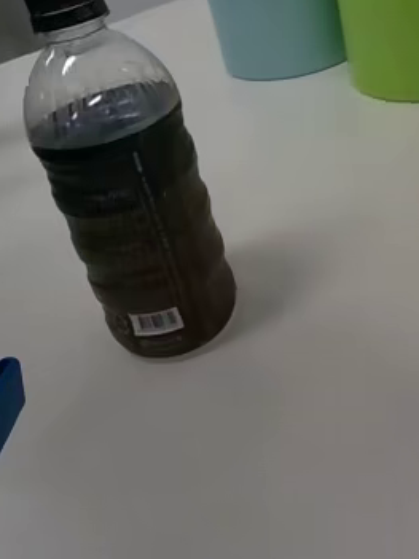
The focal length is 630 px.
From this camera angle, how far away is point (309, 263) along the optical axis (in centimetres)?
35.1

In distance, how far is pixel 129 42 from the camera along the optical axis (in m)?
0.256

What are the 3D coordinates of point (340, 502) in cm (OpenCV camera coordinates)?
(4.7, 7.9, 23.4)

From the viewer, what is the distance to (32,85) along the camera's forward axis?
255mm

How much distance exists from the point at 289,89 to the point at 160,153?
350 millimetres

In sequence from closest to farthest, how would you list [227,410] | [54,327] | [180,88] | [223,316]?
[227,410] → [223,316] → [54,327] → [180,88]

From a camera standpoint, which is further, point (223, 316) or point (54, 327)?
point (54, 327)

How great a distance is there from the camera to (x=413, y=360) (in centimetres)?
27.6

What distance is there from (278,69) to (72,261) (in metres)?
0.303

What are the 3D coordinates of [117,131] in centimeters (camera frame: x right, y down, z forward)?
(-3.7, -5.9, 24.6)

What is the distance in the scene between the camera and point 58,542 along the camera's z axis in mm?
253

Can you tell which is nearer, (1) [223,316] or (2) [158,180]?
(2) [158,180]

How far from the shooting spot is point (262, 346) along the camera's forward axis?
0.308 metres

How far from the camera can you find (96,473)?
0.274 meters

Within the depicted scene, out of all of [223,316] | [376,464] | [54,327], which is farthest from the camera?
[54,327]

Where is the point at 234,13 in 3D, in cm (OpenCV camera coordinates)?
(2.4, -25.5, 57.3)

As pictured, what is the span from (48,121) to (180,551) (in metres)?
0.169

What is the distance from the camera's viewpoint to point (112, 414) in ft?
0.979

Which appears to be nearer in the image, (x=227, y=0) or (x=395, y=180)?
(x=395, y=180)

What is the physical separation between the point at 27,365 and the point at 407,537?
0.679 feet

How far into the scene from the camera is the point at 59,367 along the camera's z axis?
33.5 centimetres

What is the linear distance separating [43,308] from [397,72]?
0.319 m

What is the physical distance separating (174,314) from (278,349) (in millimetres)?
52
